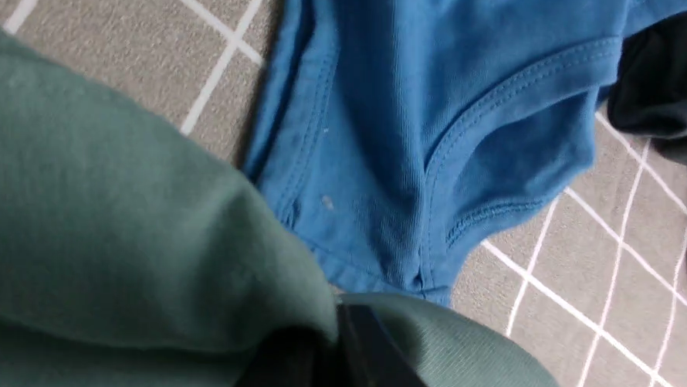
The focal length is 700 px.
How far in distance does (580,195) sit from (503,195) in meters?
0.08

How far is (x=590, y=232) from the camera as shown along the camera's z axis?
28.5cm

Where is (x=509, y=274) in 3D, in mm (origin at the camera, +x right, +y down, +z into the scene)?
(58, 29, 252)

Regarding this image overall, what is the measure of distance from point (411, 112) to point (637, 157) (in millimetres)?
159

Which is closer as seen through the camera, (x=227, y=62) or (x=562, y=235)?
(x=227, y=62)

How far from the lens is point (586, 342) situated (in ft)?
0.92

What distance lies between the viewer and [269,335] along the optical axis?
0.337 ft

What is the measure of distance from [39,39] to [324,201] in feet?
0.27

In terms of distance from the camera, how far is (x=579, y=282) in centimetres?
27.9

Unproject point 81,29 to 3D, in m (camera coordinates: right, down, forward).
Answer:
(-0.059, -0.037, 0.155)

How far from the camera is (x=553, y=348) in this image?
0.27 m

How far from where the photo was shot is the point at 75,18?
15.4 cm

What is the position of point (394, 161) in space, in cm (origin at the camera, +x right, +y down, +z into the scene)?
(1.4, -0.9, 19.5)

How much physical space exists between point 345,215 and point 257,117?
3.7 centimetres

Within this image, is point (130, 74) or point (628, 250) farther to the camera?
point (628, 250)

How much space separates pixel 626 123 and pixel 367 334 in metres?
0.23

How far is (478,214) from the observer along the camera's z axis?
21.9cm

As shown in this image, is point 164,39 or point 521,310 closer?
point 164,39

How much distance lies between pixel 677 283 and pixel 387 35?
0.21 meters

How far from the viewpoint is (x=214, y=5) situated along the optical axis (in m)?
0.18

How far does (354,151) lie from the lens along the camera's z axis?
0.20m
